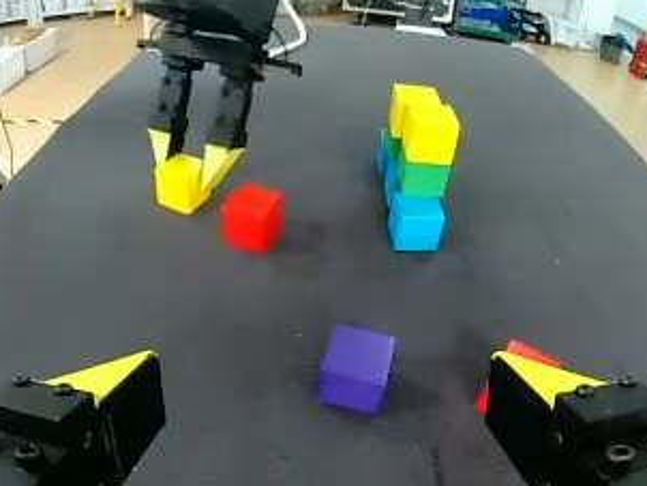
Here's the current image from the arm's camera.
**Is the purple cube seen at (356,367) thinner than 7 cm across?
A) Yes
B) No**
A)

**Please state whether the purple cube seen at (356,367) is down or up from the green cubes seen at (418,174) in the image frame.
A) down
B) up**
A)

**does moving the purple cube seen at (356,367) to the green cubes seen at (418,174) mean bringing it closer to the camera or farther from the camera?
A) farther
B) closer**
A)

